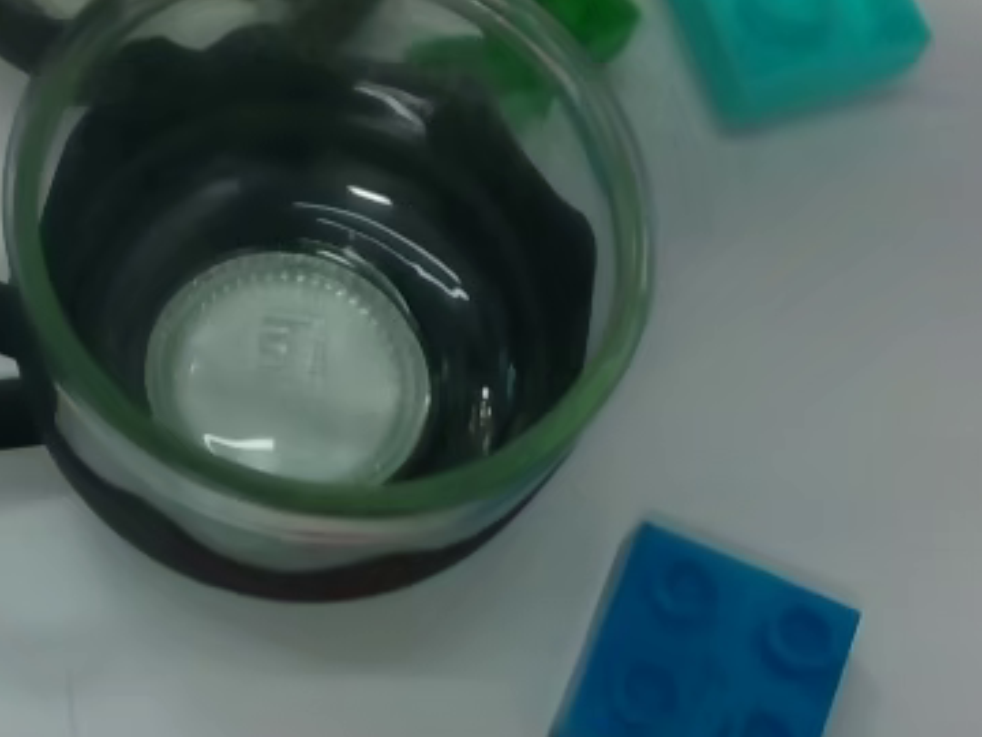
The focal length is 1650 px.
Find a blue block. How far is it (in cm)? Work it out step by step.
Position in the image: (702, 694)
Edges: (595, 631), (822, 725)
Span in the image = √((822 - 595)² + (725 - 631)²) = 246 px
True span ≈ 3.1 cm
Depth = focal length · true span / span in the image = 1650 · 3.1 / 246 = 20.8 cm
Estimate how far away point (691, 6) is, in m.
0.252
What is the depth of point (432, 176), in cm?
22.3
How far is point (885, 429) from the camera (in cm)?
24.0
